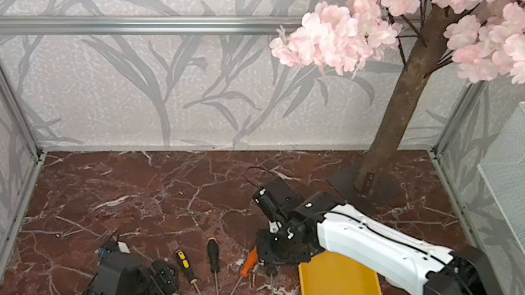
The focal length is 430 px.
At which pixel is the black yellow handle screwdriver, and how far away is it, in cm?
(182, 255), 98.4 cm
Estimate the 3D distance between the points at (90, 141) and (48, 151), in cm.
12.2
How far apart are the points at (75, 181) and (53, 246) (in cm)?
20.6
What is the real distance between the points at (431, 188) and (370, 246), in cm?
69.1
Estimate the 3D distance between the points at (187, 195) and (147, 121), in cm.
24.7
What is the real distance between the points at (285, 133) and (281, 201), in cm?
55.5
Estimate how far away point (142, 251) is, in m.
1.02
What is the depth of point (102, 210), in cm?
109.3
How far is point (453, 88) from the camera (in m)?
1.12
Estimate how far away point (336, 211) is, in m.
0.62
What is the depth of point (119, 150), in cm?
123.8
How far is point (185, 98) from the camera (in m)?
1.14
